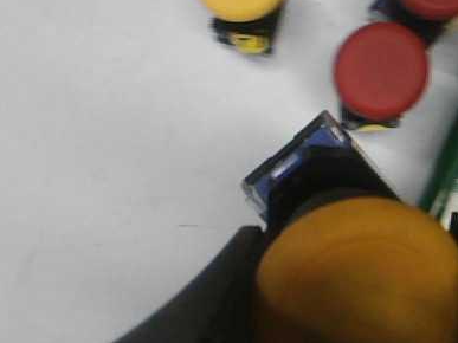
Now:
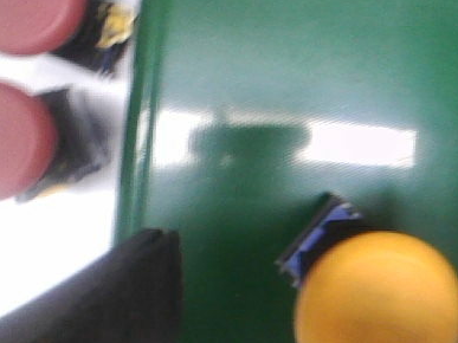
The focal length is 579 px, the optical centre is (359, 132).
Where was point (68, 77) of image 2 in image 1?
hidden
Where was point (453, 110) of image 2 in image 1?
out of view
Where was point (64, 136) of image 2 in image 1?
hidden
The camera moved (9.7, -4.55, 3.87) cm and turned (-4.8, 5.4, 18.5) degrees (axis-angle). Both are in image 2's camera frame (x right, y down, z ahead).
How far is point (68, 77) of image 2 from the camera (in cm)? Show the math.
Match in image 1: hidden, so can't triangulate
Estimated depth ≈ 25.5 cm
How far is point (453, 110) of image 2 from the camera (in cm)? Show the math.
Match in image 1: out of view, so can't triangulate
Estimated depth ≈ 21.1 cm
